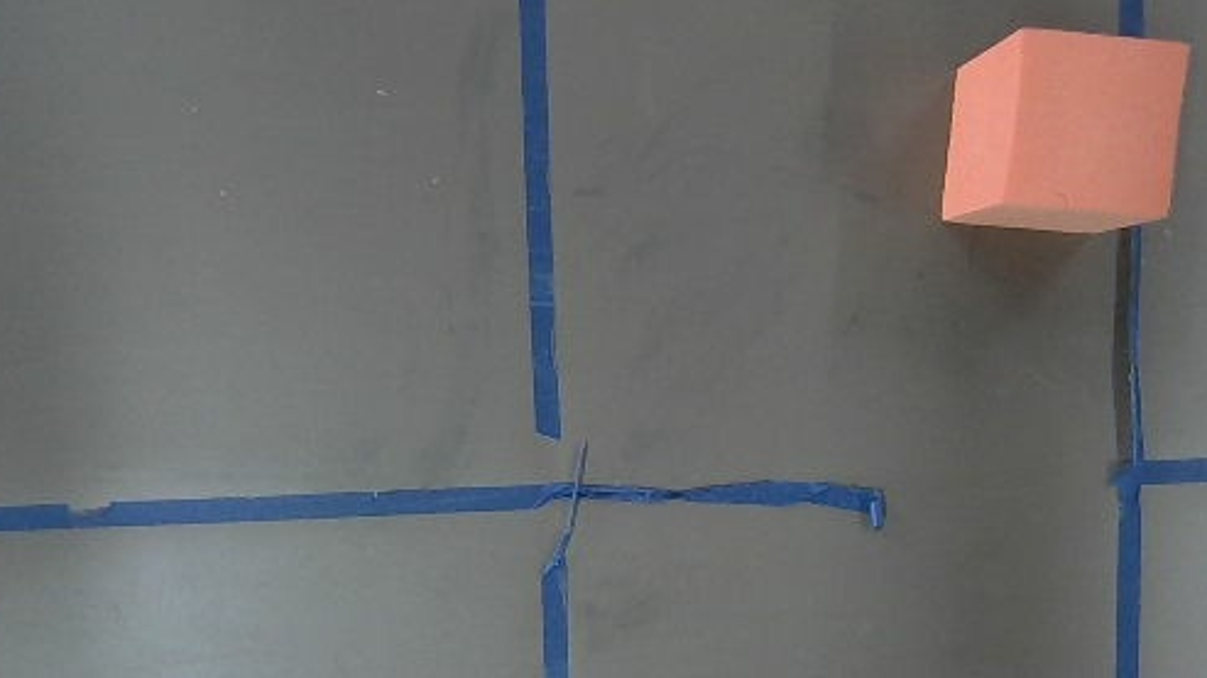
Any idea how wide the orange block at [1063, 116] is? Tell me briefly.
Answer: The real-world width of the orange block at [1063, 116] is close to 7.8 cm.
How far away does the orange block at [1063, 116] sit from the point where this was shot? Tell me briefly.
Answer: The estimated depth of the orange block at [1063, 116] from the camera is 38.4 cm.
